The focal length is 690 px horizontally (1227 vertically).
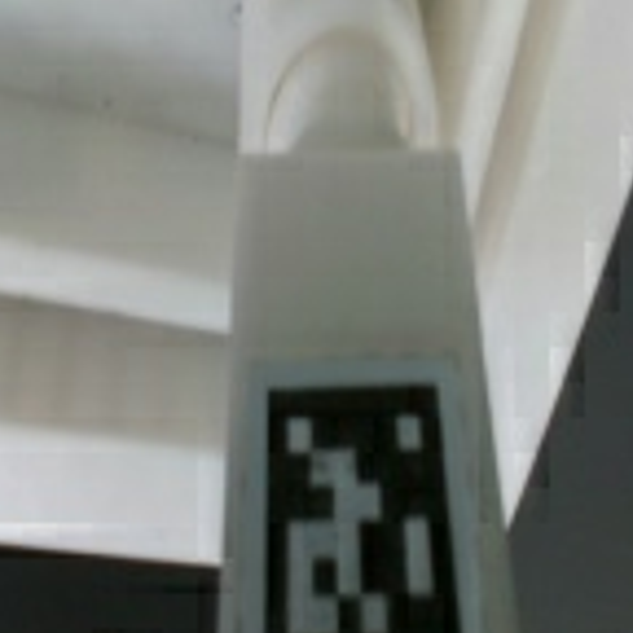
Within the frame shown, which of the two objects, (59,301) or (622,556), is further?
(622,556)

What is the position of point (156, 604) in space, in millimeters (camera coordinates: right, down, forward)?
(-48, 48, 206)

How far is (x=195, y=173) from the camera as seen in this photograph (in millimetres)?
145

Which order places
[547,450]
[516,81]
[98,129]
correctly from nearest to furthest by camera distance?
1. [516,81]
2. [98,129]
3. [547,450]

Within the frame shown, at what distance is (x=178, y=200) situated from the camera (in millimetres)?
142

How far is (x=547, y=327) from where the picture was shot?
0.137 m

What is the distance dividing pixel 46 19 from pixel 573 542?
0.166m

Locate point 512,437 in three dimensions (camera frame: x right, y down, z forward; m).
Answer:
(0.042, 0.014, 0.148)

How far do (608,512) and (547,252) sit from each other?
0.096 meters

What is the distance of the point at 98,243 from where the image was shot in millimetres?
135

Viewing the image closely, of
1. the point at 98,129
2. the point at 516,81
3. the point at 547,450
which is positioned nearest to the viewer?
the point at 516,81

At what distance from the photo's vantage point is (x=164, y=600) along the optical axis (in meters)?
0.205

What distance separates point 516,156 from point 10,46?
9.7 cm

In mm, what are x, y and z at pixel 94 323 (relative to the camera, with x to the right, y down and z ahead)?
(-46, 1, 143)

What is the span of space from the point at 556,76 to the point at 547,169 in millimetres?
10

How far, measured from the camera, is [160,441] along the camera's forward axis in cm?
14.0

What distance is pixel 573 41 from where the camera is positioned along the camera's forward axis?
11.5 cm

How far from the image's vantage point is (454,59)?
0.126 m

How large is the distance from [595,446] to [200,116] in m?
0.122

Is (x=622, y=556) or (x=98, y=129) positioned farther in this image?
(x=622, y=556)

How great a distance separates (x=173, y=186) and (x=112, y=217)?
13 mm

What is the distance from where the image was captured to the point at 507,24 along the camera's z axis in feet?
0.371

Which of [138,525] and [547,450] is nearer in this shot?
[138,525]
